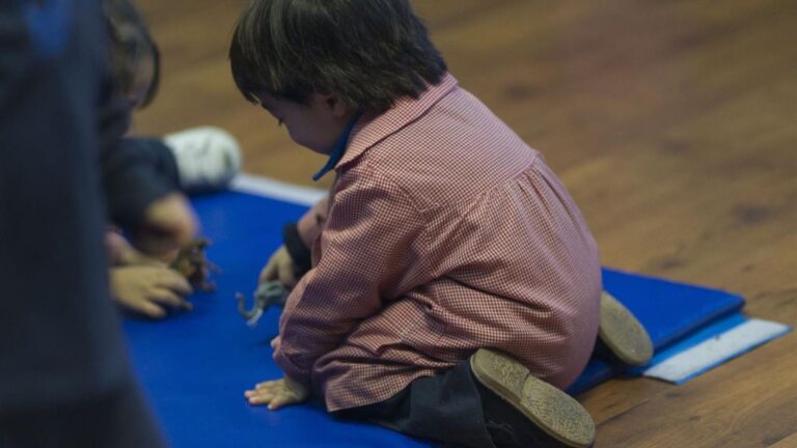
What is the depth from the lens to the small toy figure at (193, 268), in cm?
412.5
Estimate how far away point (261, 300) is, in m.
3.97
